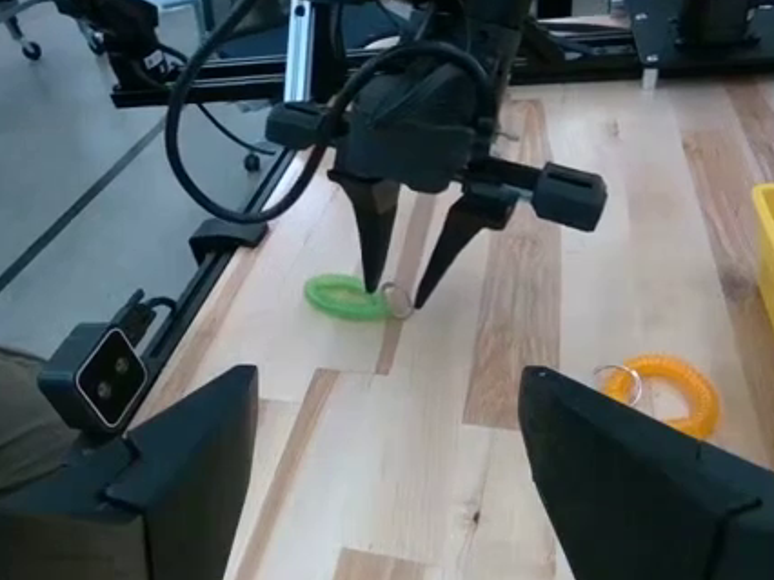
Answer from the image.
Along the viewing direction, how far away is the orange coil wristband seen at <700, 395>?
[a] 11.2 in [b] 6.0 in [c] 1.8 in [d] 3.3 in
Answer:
a
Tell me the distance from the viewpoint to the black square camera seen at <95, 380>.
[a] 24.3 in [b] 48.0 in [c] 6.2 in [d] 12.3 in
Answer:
d
